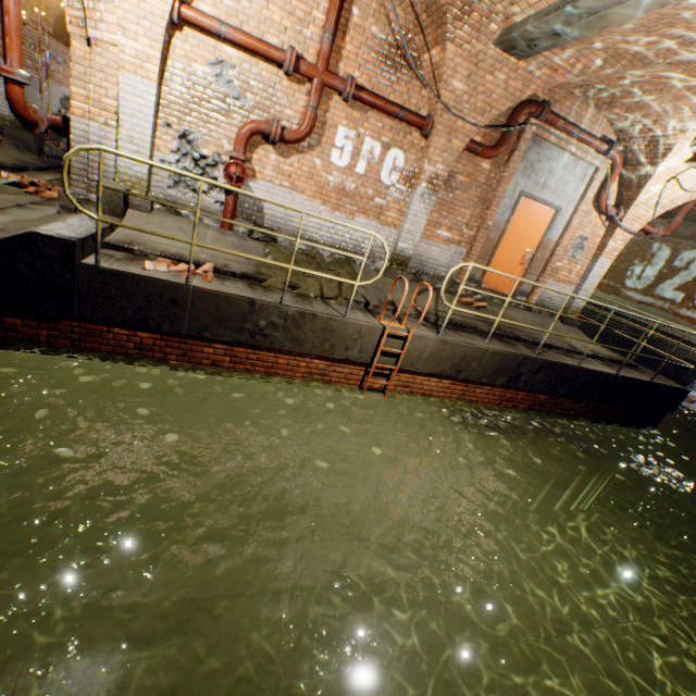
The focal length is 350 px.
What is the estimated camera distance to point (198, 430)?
5609mm

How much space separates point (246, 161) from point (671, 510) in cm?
1683

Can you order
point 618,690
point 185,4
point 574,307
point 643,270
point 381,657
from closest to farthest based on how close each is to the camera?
1. point 185,4
2. point 381,657
3. point 618,690
4. point 574,307
5. point 643,270

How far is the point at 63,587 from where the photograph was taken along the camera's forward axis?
5.21 m

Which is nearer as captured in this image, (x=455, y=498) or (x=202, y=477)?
(x=202, y=477)

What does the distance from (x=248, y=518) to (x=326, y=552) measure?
172cm

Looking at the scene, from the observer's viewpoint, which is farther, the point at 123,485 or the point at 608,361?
the point at 608,361

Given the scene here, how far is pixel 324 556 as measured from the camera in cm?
686

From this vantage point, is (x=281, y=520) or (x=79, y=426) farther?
(x=281, y=520)

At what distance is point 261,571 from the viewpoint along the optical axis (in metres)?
6.30

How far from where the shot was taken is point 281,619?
592 centimetres

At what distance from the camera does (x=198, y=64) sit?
5297 mm

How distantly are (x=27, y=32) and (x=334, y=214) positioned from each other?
37.2 ft

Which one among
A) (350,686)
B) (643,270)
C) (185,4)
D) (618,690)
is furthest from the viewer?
(643,270)

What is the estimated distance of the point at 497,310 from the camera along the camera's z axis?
8.38m

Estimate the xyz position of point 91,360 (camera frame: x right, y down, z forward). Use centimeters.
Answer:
(-331, 16, 449)

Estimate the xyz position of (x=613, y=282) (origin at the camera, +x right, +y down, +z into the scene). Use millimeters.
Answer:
(13359, -3306, 17484)

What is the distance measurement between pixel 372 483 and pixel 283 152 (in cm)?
657

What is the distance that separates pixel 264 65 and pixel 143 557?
823 cm

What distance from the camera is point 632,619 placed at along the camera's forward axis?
27.1 ft

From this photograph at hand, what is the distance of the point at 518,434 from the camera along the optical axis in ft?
25.5

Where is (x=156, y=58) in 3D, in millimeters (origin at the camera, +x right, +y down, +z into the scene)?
(-2741, -4138, 4969)

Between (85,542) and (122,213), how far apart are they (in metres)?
5.28
